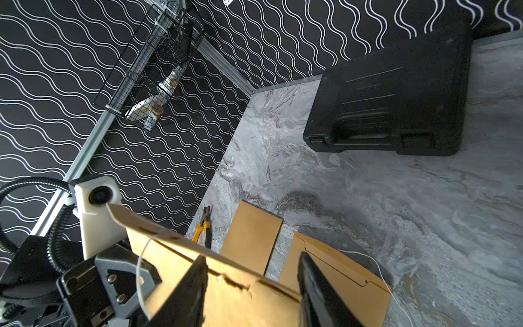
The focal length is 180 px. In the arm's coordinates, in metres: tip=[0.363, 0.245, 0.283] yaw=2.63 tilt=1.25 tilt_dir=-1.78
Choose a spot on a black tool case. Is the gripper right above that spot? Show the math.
Black tool case: pixel (389, 101)
Going straight down, the gripper lands at: (386, 298)
Error right in the picture ≈ 0.114 m
Error up in the picture ≈ 0.242 m
Picture right, in the arm's axes = (cos(yaw), sin(yaw)) = (cos(2.63), sin(2.63)) = (-0.872, 0.490)
Picture up, in the arm's axes = (-sin(yaw), cos(yaw)) = (-0.490, -0.872)
Move = error right * picture right + error up * picture up = 0.114 * (-0.872, 0.490) + 0.242 * (-0.490, -0.872) = (-0.218, -0.155) m
New position = tip + move = (0.363, 0.245) + (-0.218, -0.155) = (0.145, 0.090) m
Length of the move = sqrt((-0.218)^2 + (-0.155)^2) = 0.267 m
Lined up (within 0.02 m)? 0.267 >= 0.02, so no
